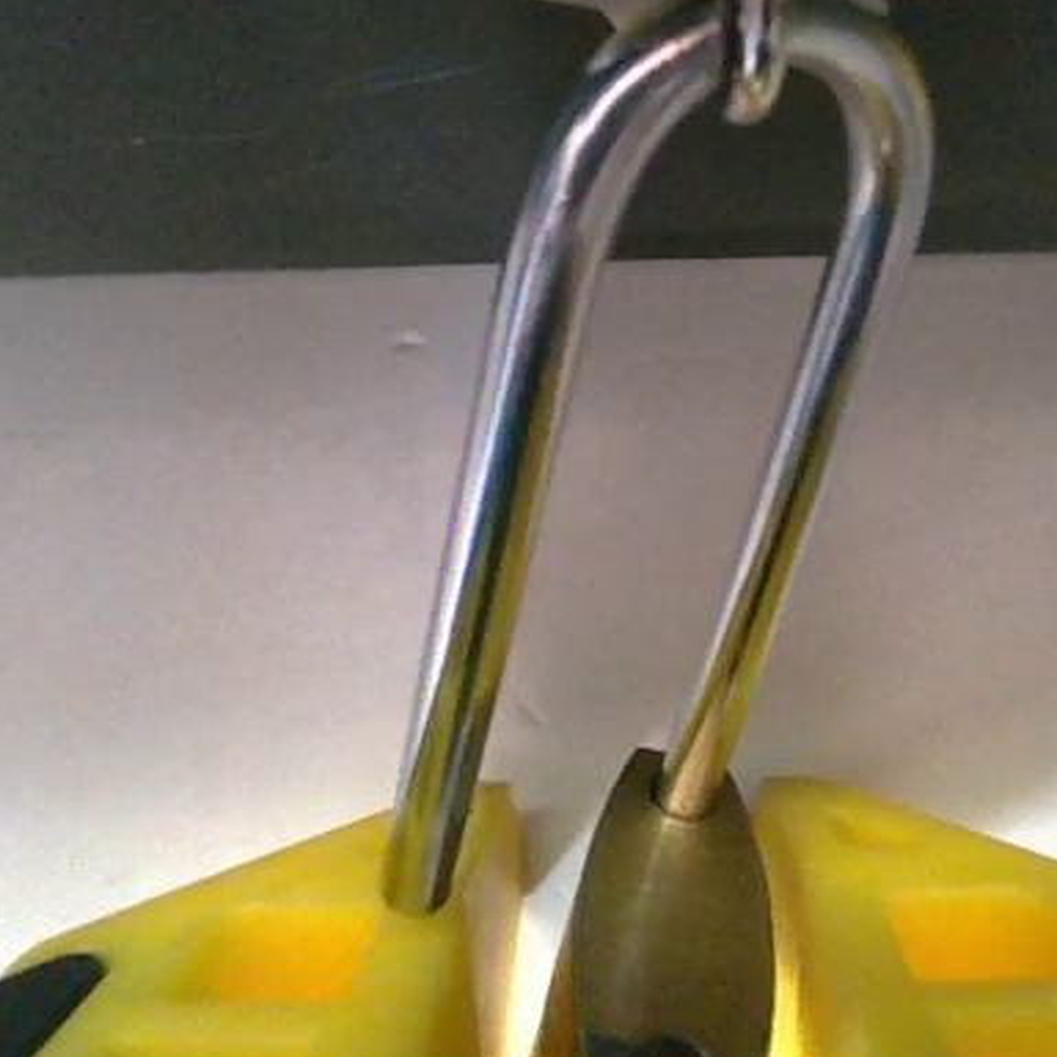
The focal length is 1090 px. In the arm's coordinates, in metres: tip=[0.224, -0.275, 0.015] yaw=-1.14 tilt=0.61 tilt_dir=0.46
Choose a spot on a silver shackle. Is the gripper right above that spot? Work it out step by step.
Silver shackle: at (656, 70)
Spot straight below the gripper: (636, 836)
Offset right in the image ≈ 0.003 m
Offset up in the image ≈ 0.044 m
Image right, in the arm's axes = (cos(yaw), sin(yaw)) = (cos(-1.14), sin(-1.14)) = (0.418, -0.909)
Image up, in the arm's axes = (-sin(yaw), cos(yaw)) = (0.909, 0.418)
Move = offset right · image right + offset up · image up = 0.003 · (0.418, -0.909) + 0.044 · (0.909, 0.418) = (0.041, 0.016) m
Target = tip + move = (0.224, -0.275) + (0.041, 0.016) = (0.265, -0.259) m
Distance to move = √(0.041² + 0.016²) = 0.044 m
Lined up (within 0.02 m)? 0.044 ≥ 0.02, so no
